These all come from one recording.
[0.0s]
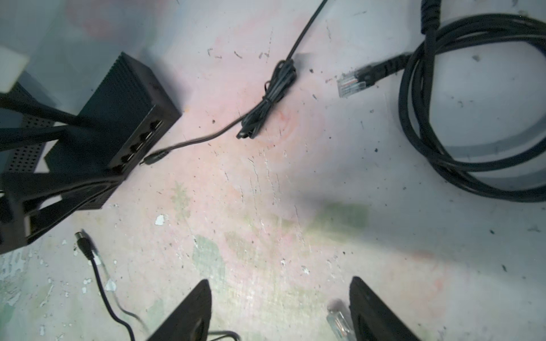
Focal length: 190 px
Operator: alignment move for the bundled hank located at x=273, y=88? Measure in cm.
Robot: Shift it 0.1 cm left and 7.9 cm up.
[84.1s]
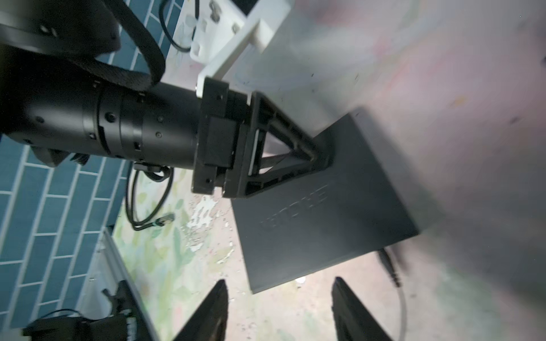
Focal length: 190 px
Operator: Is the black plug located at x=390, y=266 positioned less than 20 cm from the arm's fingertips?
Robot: yes
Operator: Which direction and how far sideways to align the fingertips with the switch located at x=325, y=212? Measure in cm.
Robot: I'd say 4.2 cm right.
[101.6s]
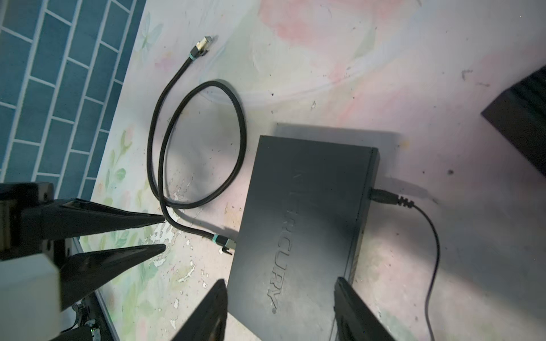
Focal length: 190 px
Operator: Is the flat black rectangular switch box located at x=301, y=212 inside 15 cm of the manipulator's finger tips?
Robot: yes
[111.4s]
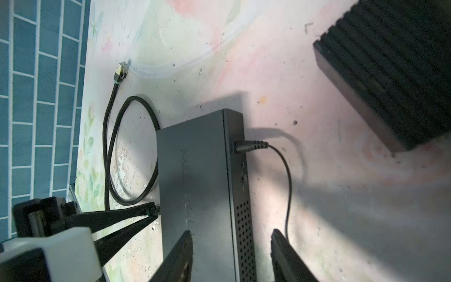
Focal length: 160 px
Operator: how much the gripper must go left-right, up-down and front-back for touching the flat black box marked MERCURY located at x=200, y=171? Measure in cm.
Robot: You'd move 2.3 cm left, 0.9 cm up and 5.2 cm forward.
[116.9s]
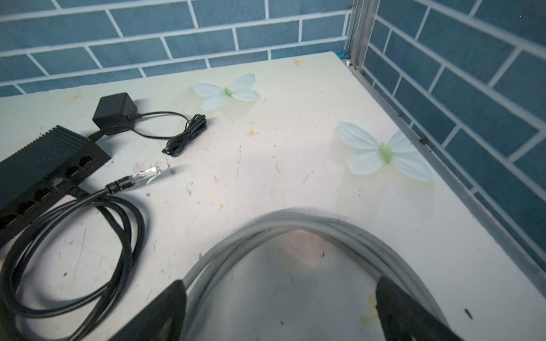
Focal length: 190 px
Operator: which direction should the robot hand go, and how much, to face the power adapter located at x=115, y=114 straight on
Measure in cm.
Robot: Shift it 20.2 cm left and 4.6 cm up.
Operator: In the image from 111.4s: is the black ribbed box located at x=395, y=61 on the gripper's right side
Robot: yes
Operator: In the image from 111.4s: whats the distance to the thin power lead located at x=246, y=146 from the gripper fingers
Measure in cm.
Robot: Distance is 5.9 cm.
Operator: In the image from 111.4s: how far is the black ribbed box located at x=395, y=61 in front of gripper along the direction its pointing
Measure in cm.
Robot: I'd say 1.5 cm.
